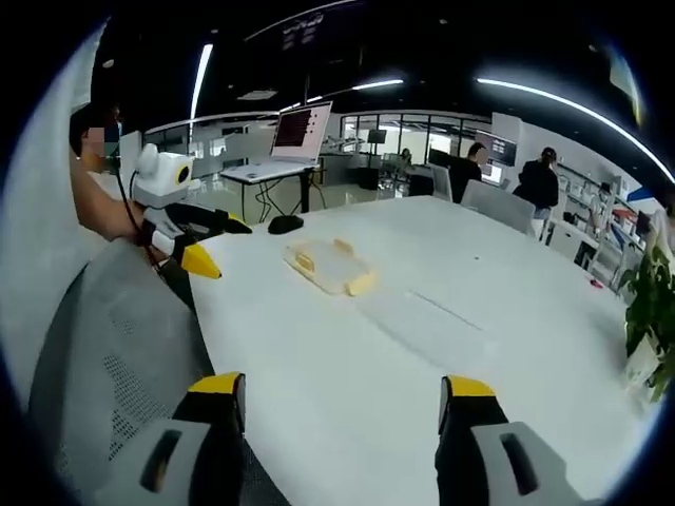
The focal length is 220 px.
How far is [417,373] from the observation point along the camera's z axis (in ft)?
0.76

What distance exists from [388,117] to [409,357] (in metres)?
6.23

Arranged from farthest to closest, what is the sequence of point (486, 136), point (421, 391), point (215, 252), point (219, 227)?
point (486, 136) > point (215, 252) > point (219, 227) > point (421, 391)

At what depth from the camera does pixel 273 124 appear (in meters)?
4.66

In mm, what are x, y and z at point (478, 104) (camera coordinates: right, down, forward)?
(3267, -3861, 3351)

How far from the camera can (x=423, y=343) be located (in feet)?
0.90

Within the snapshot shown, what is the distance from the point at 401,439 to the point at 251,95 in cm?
581.0

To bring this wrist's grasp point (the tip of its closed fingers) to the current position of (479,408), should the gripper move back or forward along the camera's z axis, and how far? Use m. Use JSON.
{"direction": "back", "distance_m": 0.066}

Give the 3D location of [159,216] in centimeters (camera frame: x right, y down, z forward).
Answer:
(-21.4, -6.3, 19.7)

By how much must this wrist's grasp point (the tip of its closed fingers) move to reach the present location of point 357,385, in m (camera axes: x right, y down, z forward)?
(0.009, 0.072, 0.093)

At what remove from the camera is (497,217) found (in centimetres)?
96.0

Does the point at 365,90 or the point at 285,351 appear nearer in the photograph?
the point at 285,351

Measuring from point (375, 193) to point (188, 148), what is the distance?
188.34 inches

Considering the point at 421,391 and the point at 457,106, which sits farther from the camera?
the point at 457,106

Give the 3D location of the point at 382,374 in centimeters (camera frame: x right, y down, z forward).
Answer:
(5.0, 12.1, 23.2)

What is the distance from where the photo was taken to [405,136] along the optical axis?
15.965 ft

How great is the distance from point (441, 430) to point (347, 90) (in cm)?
590.3

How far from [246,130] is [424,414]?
20.114 ft

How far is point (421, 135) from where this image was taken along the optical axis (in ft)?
15.57

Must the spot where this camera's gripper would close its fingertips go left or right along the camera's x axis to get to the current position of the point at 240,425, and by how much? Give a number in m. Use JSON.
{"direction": "left", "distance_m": 0.052}

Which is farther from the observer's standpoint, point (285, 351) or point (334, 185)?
point (334, 185)

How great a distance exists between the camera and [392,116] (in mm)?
4723

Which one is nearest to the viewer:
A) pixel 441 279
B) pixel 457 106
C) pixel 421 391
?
pixel 421 391

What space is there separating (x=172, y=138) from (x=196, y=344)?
6.17m

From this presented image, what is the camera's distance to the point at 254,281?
37.4 cm

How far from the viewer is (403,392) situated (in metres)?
0.21

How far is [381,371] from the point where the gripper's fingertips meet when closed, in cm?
13.1
